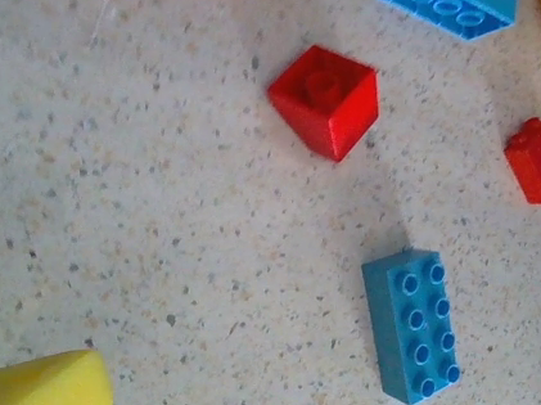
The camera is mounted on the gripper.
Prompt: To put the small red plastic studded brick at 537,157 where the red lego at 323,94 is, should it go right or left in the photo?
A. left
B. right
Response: A. left

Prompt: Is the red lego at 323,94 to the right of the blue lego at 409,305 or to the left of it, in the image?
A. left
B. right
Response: A. left

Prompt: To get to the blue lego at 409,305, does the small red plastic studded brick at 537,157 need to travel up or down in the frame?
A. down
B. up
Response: A. down

